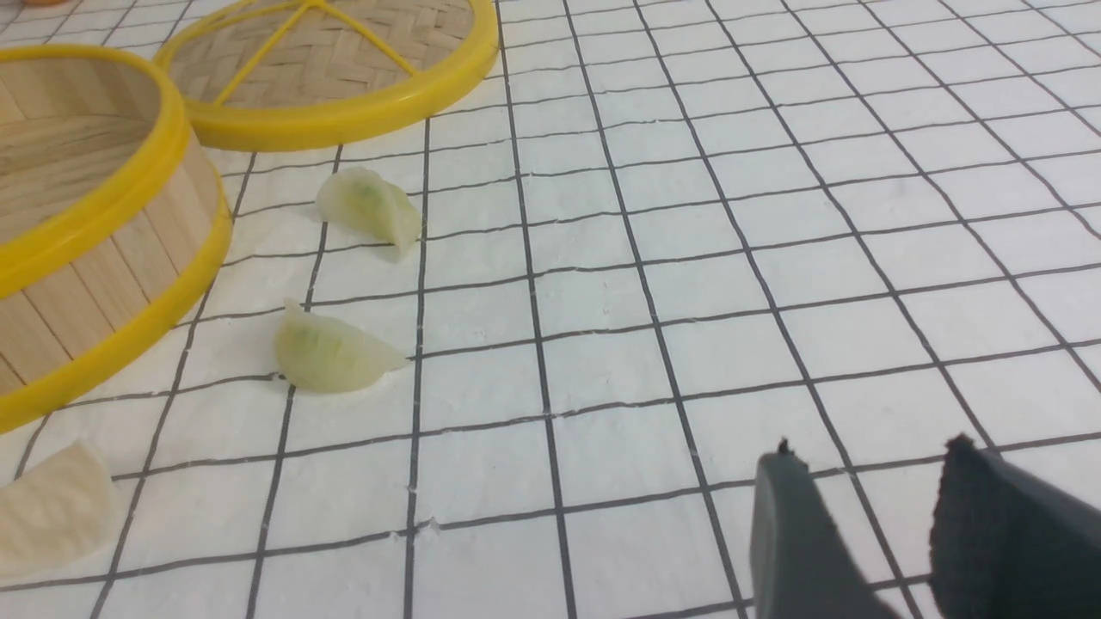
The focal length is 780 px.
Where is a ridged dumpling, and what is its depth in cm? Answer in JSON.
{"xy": [63, 510], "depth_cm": 25.2}
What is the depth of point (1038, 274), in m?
0.31
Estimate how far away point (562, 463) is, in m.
0.26
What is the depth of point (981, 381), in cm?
27.3
